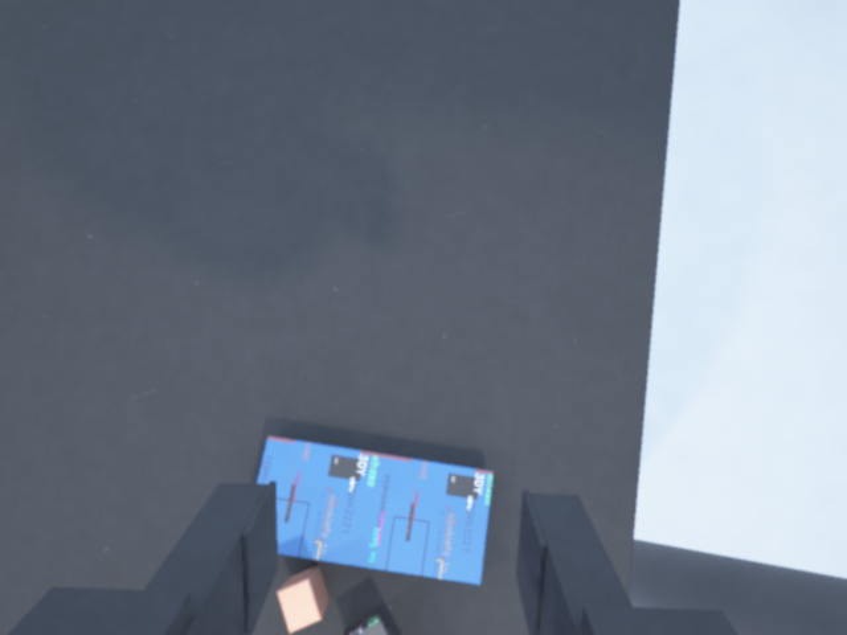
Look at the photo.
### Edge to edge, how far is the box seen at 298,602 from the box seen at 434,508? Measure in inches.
0.2

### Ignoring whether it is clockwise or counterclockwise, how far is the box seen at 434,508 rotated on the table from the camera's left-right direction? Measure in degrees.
9

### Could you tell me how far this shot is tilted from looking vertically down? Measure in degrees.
17

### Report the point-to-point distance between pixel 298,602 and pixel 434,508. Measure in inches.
3.4

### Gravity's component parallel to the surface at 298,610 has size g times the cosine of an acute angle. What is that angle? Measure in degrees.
90

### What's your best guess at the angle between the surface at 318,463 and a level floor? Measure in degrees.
0

